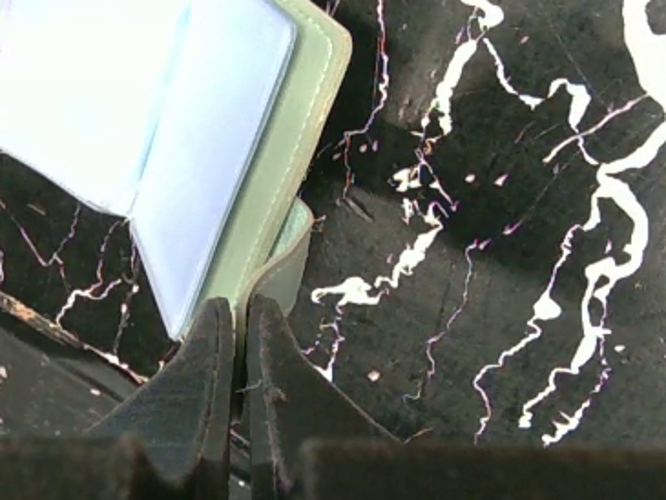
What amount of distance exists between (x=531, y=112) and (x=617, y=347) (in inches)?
2.76

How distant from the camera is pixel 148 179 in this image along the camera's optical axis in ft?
0.735

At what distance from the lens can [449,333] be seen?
22.4 centimetres

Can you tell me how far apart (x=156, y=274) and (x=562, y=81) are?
12.3 cm

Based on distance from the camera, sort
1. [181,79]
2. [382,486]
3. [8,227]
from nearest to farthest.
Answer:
[382,486]
[181,79]
[8,227]

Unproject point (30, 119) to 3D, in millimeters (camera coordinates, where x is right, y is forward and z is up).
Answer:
(-107, 241, 46)

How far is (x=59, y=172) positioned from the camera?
0.809ft

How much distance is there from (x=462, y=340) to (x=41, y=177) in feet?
0.532

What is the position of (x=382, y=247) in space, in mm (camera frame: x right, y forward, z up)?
(14, 222, 1)

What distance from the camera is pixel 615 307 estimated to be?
20.5 cm

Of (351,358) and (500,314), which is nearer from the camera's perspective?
(500,314)

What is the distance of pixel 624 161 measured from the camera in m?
0.191

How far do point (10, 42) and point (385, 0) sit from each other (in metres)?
0.131

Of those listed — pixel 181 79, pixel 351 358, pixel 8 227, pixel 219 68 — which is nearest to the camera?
pixel 219 68

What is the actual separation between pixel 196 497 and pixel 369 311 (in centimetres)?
18.9

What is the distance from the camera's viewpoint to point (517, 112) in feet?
0.640

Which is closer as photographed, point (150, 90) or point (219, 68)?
point (219, 68)

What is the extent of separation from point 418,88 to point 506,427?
0.352ft

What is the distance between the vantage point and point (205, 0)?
0.647 feet

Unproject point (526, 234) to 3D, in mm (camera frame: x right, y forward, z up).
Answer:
(53, 206, 5)

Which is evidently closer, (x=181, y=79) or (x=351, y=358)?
(x=181, y=79)

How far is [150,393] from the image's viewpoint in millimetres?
94

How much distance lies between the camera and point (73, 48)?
22.3 centimetres
